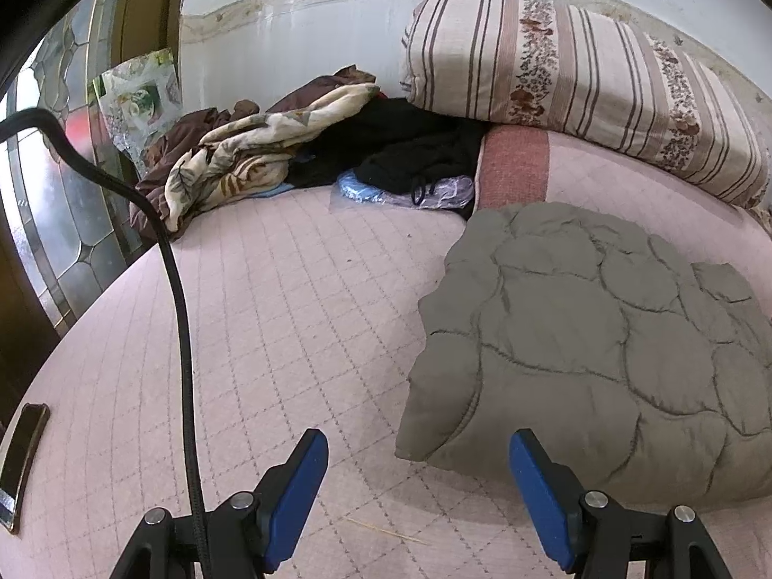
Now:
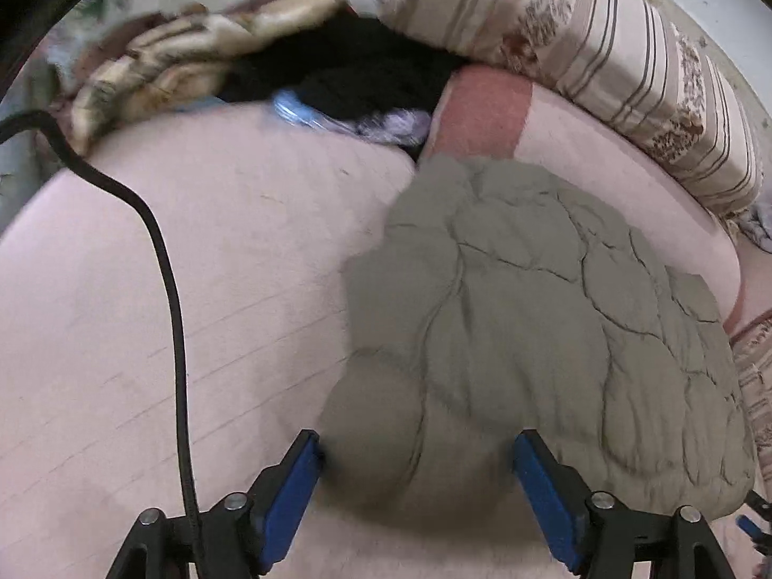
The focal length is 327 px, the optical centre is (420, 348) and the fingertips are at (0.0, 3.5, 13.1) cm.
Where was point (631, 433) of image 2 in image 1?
[654, 377]
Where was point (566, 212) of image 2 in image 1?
[586, 233]
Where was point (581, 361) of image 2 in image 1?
[601, 329]
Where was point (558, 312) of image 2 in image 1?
[576, 302]
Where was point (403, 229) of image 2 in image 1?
[457, 264]
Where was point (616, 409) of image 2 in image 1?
[635, 359]
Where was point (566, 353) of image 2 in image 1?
[584, 327]
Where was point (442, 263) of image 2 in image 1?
[487, 278]
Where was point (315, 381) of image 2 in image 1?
[404, 385]
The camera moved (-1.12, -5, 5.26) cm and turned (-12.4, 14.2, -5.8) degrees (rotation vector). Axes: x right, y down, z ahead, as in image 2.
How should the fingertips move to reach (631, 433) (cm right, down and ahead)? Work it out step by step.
Match in image 1: (654, 377)
Lens distortion: large, but it has little effect on this depth
Corrected for the turn = (654, 377) rotated by (12.4, -14.2, 5.8) degrees = (548, 323)
Parallax in y = 323 − 433 = -110 px
Pixels from centre = 323 − 348 = -25 px
Depth = (focal length × move down − pixels from centre × move ahead) ÷ parallax = (327 × (-5) − (-25) × 5.26) ÷ (-110) = (-1635 − (-131.5)) ÷ (-110) = -1503.5 ÷ (-110) = 13.7 cm
Right of the camera ≈ 10.7 cm
Down from the camera ≈ 4.3 cm
From the fingertips = (right, down, depth) − fingertips = (10.7, 4.3, 13.7) − (0.0, 3.5, 13.1) = (10.7, 0.8, 0.6) cm
Would the fingertips close on that exact spot? no
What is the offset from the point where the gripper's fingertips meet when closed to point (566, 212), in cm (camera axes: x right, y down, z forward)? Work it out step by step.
Match in image 1: (586, 233)
Lens distortion: too large to triangulate
Depth by eye ≈ 22.7 cm
Right of the camera ≈ 11.7 cm
Down from the camera ≈ -10.9 cm
From the fingertips = (right, down, depth) − fingertips = (11.7, -10.9, 22.7) − (0.0, 3.5, 13.1) = (11.7, -14.4, 9.6) cm
Would the fingertips close on that exact spot? no
